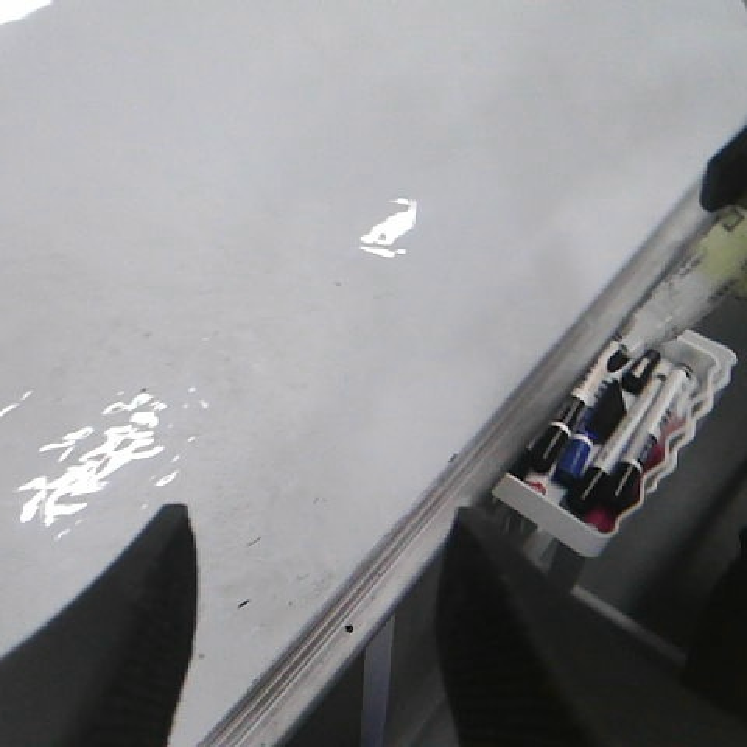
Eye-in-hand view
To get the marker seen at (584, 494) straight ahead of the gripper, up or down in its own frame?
down

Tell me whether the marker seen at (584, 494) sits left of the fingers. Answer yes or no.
no

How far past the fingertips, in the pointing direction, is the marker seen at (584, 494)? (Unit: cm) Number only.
33.2

